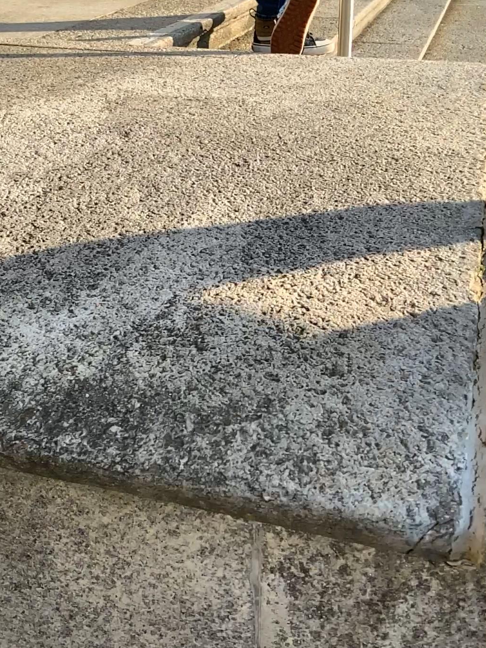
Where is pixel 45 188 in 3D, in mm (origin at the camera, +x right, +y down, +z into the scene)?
(-258, -177, 986)

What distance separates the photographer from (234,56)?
5.58 ft

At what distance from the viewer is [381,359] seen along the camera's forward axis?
0.65 metres

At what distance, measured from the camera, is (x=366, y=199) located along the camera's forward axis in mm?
931

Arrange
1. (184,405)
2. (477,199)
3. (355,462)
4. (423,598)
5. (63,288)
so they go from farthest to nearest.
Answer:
(477,199), (63,288), (423,598), (184,405), (355,462)

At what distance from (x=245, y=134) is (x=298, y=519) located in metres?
0.74

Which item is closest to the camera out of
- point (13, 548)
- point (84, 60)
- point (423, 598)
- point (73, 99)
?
point (423, 598)

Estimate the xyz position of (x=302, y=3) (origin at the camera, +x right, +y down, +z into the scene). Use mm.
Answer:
(190, -1024, 2372)

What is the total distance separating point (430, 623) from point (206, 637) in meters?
0.25

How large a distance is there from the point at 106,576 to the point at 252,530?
197 millimetres

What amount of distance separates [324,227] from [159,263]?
200 millimetres

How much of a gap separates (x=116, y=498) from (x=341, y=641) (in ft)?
0.86

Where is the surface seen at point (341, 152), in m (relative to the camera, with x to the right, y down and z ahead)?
(0.14, -0.24, 1.07)

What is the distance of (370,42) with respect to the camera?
3.43 meters

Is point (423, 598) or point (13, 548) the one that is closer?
point (423, 598)

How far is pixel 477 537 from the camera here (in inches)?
19.8

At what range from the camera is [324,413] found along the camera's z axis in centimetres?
59

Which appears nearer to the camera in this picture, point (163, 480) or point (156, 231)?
point (163, 480)

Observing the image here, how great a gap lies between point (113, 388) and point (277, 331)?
16 centimetres

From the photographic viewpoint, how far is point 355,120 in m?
1.21

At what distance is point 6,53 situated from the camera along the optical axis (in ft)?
5.80

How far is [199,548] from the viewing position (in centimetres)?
75

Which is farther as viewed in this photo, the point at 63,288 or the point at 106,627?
the point at 106,627
